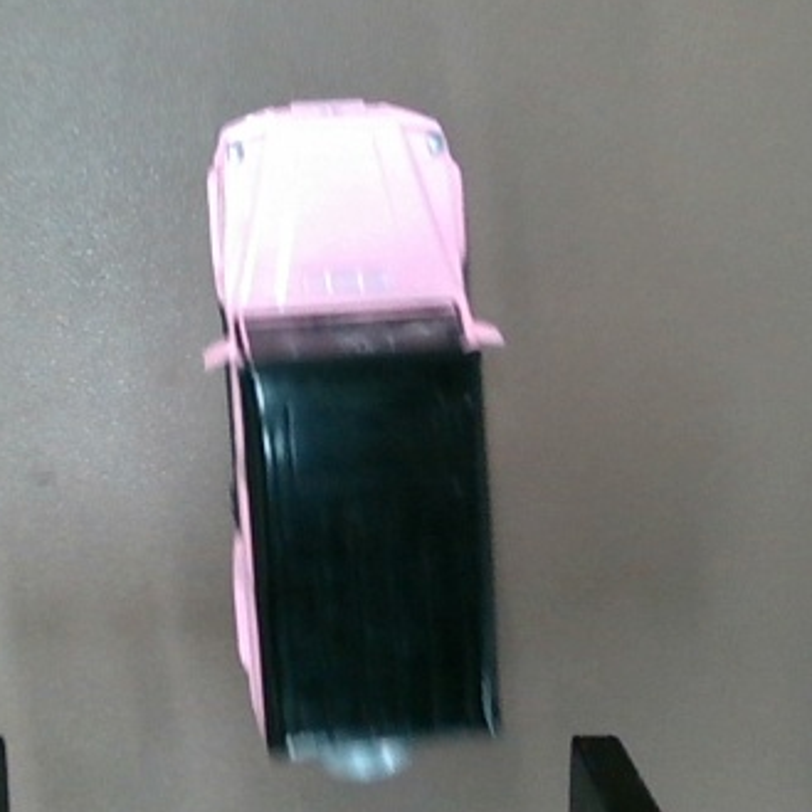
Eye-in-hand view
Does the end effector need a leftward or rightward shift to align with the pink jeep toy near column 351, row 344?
Right.
